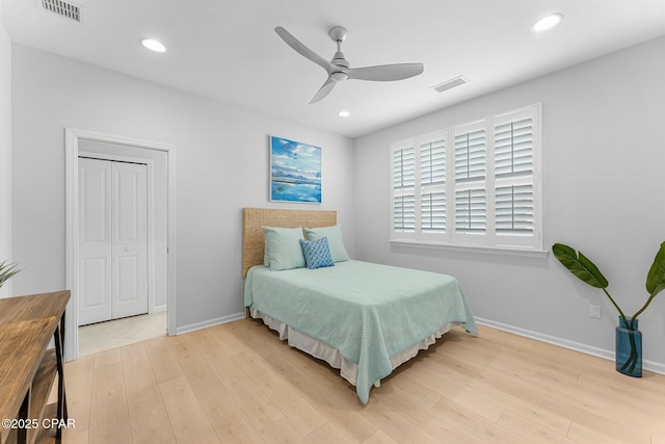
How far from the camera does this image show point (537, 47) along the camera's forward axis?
7.54ft

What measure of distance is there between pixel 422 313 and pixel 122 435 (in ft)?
7.09

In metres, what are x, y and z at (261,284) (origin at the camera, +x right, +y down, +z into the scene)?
(-0.80, 0.70, 3.08)

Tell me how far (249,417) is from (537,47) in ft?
11.6

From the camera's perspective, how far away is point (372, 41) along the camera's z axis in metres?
2.21

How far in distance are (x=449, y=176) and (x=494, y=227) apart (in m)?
0.82

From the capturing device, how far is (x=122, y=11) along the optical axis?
1.91 meters

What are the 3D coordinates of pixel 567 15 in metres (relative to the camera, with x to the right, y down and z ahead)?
(1.66, -1.46, 1.94)

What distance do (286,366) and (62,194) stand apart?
2448mm

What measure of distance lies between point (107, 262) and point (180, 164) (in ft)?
5.45

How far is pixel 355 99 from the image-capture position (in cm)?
326

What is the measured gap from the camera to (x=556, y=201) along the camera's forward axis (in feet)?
8.83

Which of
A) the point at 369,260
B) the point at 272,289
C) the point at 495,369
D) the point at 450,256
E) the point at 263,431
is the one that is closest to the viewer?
the point at 263,431

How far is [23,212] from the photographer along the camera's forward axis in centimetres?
224

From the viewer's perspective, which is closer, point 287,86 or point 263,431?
point 263,431

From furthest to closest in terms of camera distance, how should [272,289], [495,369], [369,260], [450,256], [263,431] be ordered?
1. [369,260]
2. [450,256]
3. [272,289]
4. [495,369]
5. [263,431]

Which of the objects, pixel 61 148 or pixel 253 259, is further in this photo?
pixel 253 259

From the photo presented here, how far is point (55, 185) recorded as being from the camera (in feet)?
7.79

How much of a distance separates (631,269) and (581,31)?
1971 mm

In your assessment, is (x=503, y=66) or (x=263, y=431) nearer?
(x=263, y=431)

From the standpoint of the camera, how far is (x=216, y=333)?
119 inches

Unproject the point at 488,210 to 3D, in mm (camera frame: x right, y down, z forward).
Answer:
(1772, -130, 3117)

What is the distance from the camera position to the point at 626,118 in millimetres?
2336
